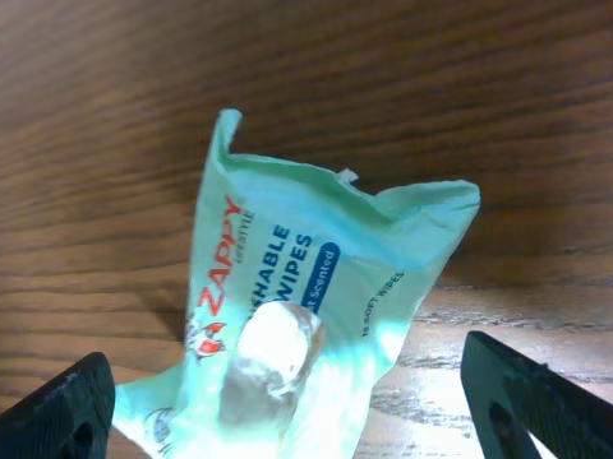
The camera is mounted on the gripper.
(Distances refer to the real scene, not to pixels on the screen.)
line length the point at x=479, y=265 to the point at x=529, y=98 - 47mm
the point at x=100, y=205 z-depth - 163mm
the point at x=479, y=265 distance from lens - 122mm
